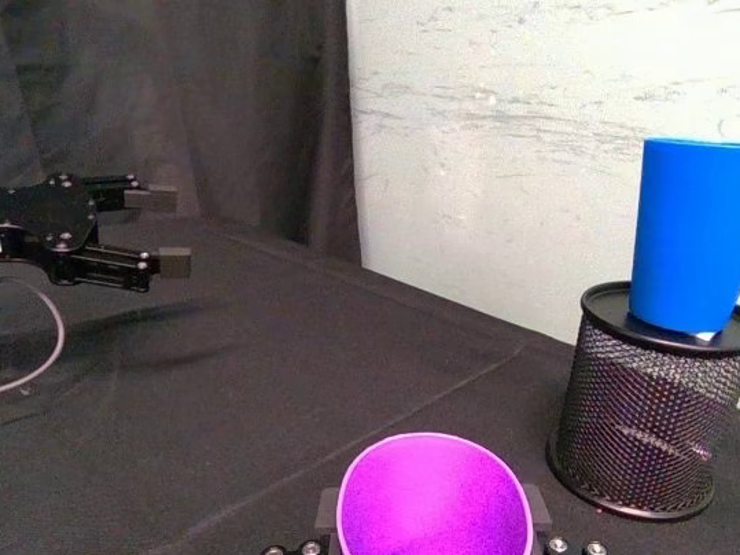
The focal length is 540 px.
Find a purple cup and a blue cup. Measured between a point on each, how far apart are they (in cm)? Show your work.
Purple cup: pixel (433, 508), depth ≈ 17.1 cm
Blue cup: pixel (713, 195), depth ≈ 21.8 cm
Difference in the image plane ≈ 16.2 cm
Depth difference = 21.8 - 17.1 = 4.7 cm
Total distance = sqrt(difference in the image plane^2 + depth difference^2) = sqrt(16.2^2 + 4.7^2) = 16.9 cm
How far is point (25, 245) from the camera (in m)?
0.307
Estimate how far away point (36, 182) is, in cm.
67.2
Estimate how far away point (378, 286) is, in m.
0.569
